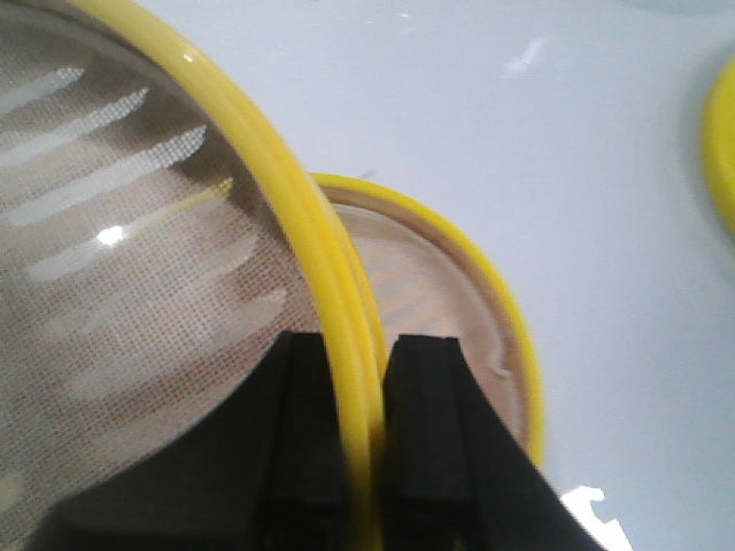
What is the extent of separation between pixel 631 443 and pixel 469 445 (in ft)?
0.868

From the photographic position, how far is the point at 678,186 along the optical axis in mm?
358

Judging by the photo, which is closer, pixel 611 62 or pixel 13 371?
pixel 13 371

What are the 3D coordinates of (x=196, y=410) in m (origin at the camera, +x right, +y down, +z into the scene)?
(-0.044, 0.041, 0.146)

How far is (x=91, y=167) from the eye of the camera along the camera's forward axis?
155mm

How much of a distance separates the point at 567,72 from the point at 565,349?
0.187 meters

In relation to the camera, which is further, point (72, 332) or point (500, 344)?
point (500, 344)

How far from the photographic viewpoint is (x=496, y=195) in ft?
1.129

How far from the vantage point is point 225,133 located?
100 millimetres

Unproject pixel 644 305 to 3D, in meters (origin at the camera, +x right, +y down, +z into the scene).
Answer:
(0.161, 0.032, 0.330)

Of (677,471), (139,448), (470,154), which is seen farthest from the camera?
(470,154)

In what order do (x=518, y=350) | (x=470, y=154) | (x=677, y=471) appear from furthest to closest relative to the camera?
1. (x=470, y=154)
2. (x=677, y=471)
3. (x=518, y=350)

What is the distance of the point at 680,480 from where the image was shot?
0.299 meters

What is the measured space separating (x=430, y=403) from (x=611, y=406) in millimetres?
256

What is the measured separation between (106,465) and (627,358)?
0.899 feet

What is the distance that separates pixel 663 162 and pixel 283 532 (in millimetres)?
363

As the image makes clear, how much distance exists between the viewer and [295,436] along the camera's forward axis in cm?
8.3

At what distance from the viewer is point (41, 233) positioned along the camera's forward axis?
154 millimetres

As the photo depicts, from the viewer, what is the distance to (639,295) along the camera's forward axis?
331 mm

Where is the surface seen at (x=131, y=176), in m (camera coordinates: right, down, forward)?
(-0.065, -0.020, 0.154)

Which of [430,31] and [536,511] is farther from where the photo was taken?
[430,31]

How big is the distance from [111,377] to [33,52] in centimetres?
8.6

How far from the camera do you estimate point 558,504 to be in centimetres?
7.1
